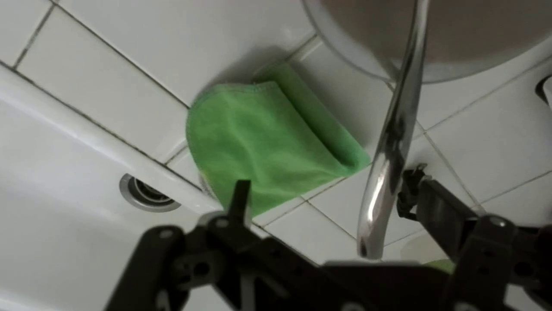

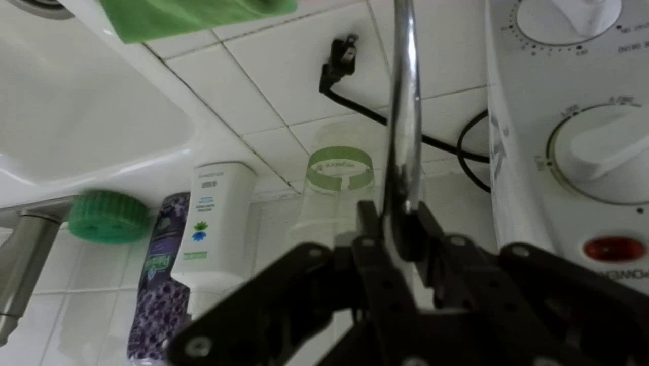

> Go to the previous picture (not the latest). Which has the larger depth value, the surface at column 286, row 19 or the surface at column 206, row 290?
surface at column 206, row 290
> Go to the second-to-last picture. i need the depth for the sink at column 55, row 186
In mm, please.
524
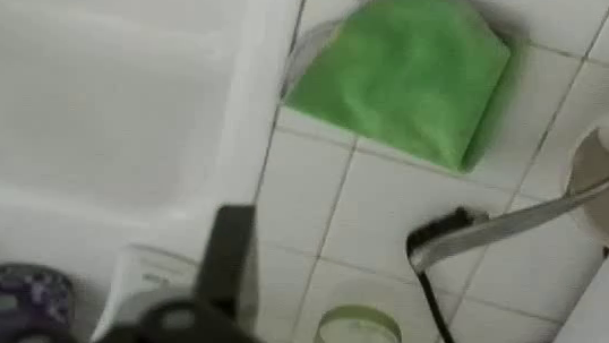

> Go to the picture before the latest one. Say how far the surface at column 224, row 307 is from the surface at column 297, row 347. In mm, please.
29
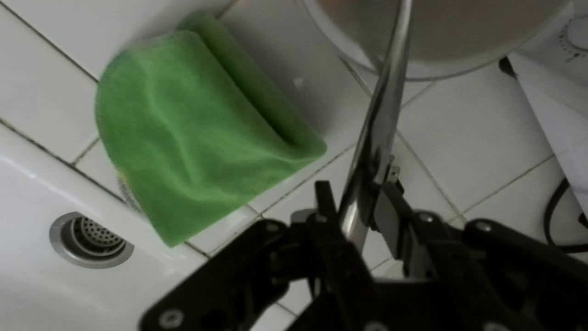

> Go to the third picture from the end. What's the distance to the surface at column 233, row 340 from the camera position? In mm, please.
84
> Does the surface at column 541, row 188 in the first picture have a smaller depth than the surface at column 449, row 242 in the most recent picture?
No.
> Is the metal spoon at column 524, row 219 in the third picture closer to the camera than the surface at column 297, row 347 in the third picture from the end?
No.
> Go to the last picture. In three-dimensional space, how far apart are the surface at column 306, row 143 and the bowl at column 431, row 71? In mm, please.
73
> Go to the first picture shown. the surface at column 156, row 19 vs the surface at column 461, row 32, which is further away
surface at column 156, row 19
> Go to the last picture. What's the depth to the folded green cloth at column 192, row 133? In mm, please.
183
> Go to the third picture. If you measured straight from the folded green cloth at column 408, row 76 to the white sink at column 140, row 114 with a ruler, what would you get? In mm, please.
302
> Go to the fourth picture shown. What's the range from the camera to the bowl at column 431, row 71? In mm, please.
161
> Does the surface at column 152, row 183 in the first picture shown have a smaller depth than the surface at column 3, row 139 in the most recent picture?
No.
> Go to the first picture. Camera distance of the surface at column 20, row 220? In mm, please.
498
